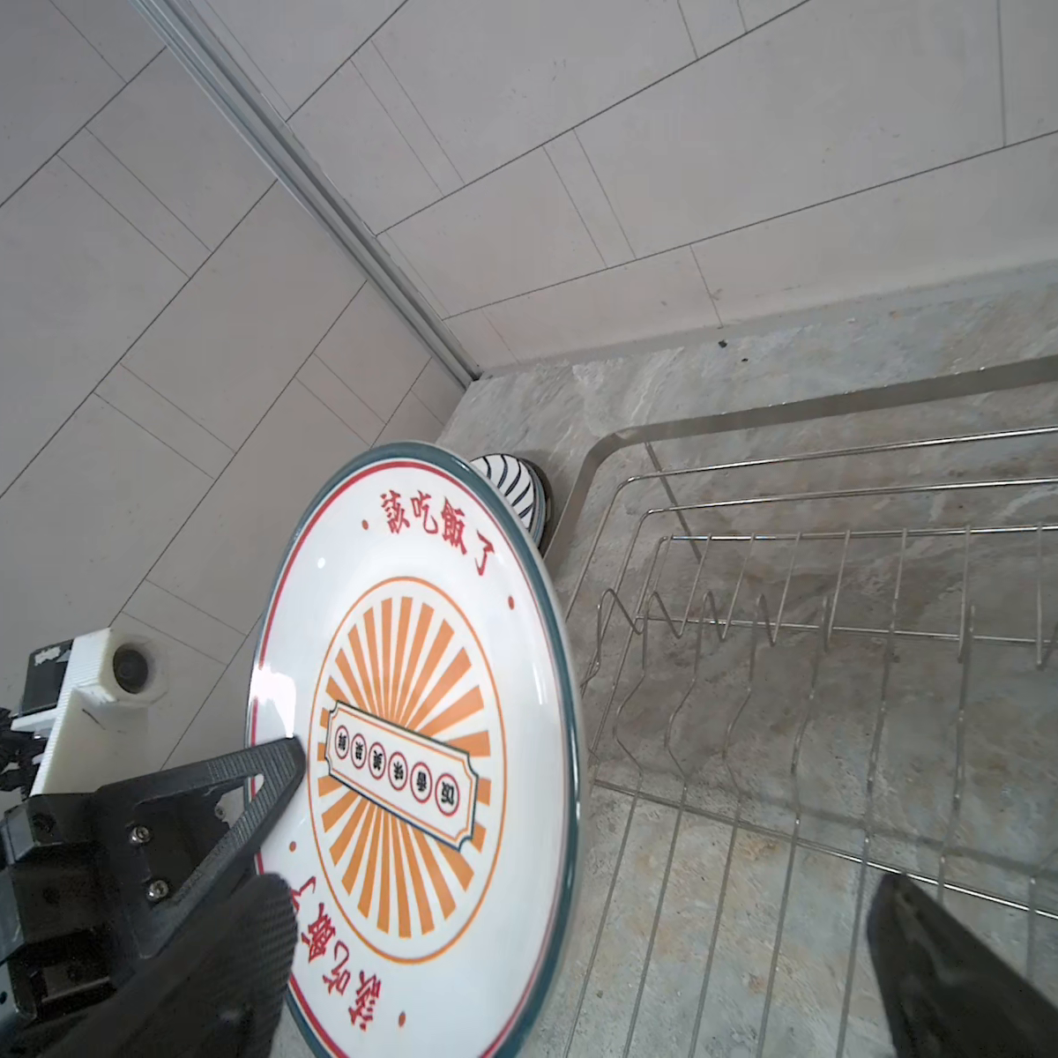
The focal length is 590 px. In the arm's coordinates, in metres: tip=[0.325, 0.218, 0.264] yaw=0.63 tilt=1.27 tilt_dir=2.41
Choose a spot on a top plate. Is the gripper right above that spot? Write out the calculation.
Top plate: at (411, 659)
Going straight down, the gripper lands at: (893, 1056)
Offset right in the image: about -0.078 m
Offset up in the image: about 0.082 m
Image right, in the arm's axes = (cos(yaw), sin(yaw)) = (cos(0.63), sin(0.63)) = (0.808, 0.589)
Image up, in the arm's axes = (-sin(yaw), cos(yaw)) = (-0.589, 0.808)
Move = offset right * image right + offset up * image up = -0.078 * (0.808, 0.589) + 0.082 * (-0.589, 0.808) = (-0.111, 0.020) m
New position = tip + move = (0.325, 0.218) + (-0.111, 0.020) = (0.214, 0.238) m
Distance to move = sqrt((-0.111)^2 + 0.020^2) = 0.113 m
Lined up (within 0.02 m)? 0.113 >= 0.02, so no
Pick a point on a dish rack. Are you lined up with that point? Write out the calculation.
Dish rack: at (963, 644)
Going straight down, the gripper lands at: (893, 1056)
Offset right in the image: about 0.089 m
Offset up in the image: about 0.154 m
Image right, in the arm's axes = (cos(yaw), sin(yaw)) = (cos(0.63), sin(0.63)) = (0.808, 0.589)
Image up, in the arm's axes = (-sin(yaw), cos(yaw)) = (-0.589, 0.808)
Move = offset right * image right + offset up * image up = 0.089 * (0.808, 0.589) + 0.154 * (-0.589, 0.808) = (-0.019, 0.177) m
New position = tip + move = (0.325, 0.218) + (-0.019, 0.177) = (0.306, 0.395) m
Distance to move = sqrt((-0.019)^2 + 0.177^2) = 0.178 m
Lined up (within 0.02 m)? 0.178 >= 0.02, so no
